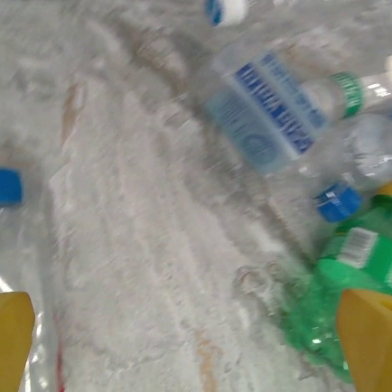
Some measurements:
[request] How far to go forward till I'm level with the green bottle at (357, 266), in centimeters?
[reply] The green bottle at (357, 266) is 13.4 cm ahead.
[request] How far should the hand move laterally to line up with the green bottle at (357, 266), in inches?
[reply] Just about 4.9 in right.
